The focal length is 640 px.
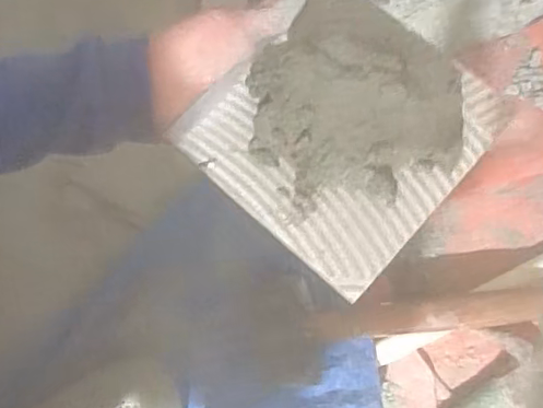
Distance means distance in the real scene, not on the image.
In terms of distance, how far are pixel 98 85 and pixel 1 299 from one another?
326mm

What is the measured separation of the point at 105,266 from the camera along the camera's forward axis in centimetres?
63.7

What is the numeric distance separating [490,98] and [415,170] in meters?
0.06

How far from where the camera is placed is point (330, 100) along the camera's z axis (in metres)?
0.35

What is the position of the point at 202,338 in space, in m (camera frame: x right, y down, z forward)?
(-0.064, 0.125, 0.594)

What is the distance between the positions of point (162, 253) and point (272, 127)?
1.020ft

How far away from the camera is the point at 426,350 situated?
62.7 cm

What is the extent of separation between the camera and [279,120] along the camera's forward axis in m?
0.35

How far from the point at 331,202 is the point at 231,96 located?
0.290 feet

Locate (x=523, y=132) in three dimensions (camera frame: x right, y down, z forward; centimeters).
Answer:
(25.2, -7.1, 64.6)

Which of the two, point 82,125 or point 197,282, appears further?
point 197,282

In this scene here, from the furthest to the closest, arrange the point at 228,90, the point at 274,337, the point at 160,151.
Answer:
1. the point at 160,151
2. the point at 274,337
3. the point at 228,90

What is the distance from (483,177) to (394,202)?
32.8 centimetres

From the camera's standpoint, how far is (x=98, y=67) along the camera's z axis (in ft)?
1.26

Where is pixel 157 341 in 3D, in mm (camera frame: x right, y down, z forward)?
(-108, 131, 605)

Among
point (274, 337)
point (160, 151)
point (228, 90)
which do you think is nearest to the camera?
point (228, 90)

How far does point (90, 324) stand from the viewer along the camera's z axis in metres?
0.62

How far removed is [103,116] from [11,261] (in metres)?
0.30

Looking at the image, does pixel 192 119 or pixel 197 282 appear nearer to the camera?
pixel 192 119

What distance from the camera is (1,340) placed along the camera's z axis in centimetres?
60.9

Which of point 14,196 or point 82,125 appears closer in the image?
point 82,125

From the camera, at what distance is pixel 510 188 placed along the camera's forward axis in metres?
0.65

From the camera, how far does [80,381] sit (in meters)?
0.59
